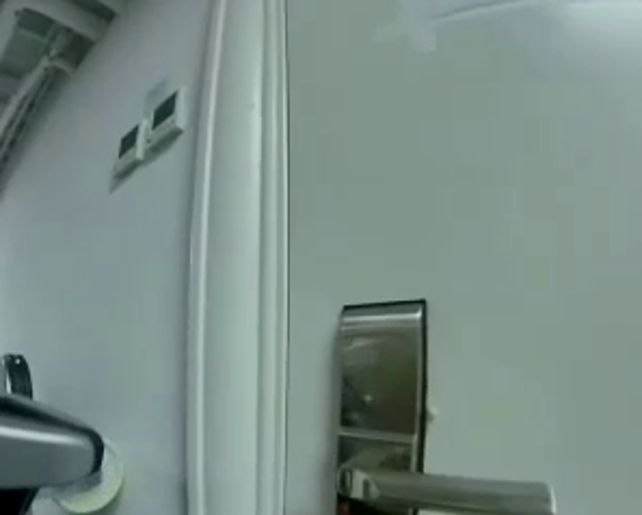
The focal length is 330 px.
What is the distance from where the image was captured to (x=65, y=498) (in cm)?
27.5

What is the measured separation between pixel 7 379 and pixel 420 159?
0.486 meters

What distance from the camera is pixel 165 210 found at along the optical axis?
17.94 inches

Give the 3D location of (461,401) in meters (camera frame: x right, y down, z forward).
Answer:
(0.108, 0.099, 0.223)

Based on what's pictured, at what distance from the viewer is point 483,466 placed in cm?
20.0

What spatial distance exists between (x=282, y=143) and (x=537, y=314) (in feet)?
0.963

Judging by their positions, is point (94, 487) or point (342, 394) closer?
point (342, 394)

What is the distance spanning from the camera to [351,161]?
1.076ft

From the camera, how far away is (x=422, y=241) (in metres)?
0.275

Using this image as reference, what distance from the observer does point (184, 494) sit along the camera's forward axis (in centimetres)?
30.4

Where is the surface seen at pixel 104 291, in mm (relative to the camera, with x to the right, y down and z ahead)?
(-378, 40, 502)

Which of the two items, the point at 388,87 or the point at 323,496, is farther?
the point at 388,87

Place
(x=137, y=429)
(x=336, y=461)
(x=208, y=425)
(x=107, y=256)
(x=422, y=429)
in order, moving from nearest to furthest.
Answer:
(x=422, y=429)
(x=336, y=461)
(x=208, y=425)
(x=137, y=429)
(x=107, y=256)

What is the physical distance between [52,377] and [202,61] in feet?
2.425

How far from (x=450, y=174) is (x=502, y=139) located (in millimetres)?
51

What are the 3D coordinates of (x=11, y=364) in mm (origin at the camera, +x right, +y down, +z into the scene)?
(-357, 100, 262)

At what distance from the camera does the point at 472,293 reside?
0.245 metres

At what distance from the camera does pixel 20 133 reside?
145.5 cm

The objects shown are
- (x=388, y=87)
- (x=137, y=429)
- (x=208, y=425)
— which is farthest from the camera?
(x=137, y=429)

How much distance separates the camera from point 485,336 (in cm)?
23.1

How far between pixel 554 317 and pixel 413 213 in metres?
0.133

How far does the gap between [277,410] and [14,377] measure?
12.22 inches

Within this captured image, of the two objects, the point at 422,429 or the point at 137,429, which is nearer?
the point at 422,429
